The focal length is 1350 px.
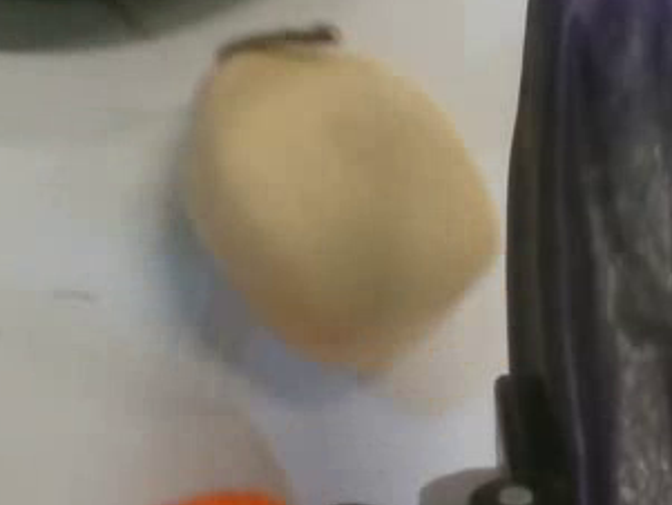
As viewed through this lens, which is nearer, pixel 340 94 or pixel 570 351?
pixel 570 351

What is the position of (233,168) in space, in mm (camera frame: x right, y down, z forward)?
(-24, -20, 317)

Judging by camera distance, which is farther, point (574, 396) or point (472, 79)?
point (472, 79)

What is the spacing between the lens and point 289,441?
36.2cm

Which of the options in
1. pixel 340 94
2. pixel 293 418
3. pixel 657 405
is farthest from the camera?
pixel 293 418

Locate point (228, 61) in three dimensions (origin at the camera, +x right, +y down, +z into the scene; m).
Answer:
(-0.028, -0.049, 0.347)

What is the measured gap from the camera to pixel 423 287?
31.9cm

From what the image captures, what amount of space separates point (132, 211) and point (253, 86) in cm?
6.9

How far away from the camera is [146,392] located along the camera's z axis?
0.366 metres

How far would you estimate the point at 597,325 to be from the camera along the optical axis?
6.59 inches

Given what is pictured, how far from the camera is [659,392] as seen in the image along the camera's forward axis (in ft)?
0.539

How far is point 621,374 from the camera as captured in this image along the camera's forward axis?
0.542ft

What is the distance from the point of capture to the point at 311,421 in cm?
36.3

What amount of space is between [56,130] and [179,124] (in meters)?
0.034

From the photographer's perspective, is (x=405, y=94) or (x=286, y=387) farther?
(x=286, y=387)

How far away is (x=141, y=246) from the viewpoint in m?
0.377

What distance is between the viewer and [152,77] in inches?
15.42

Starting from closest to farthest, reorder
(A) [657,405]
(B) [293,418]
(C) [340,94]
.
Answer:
(A) [657,405] < (C) [340,94] < (B) [293,418]

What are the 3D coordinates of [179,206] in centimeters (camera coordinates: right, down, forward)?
(-4.4, -1.3, 38.1)

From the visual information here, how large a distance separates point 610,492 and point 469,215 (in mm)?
165

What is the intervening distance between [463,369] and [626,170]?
7.83 inches

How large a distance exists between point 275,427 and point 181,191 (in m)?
0.073

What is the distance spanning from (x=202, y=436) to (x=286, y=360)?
1.18 inches
